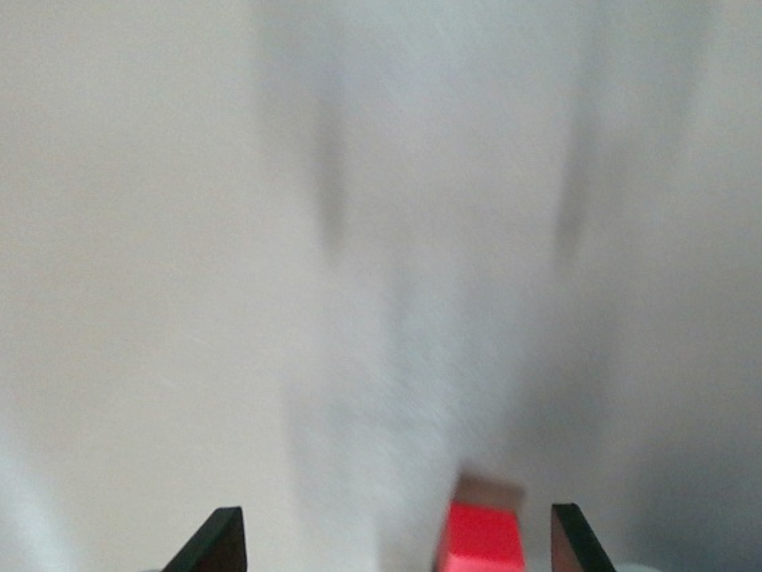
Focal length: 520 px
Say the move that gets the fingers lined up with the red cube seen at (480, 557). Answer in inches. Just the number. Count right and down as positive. 1.3, 2.0
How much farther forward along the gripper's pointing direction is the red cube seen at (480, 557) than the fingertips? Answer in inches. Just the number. 2.3
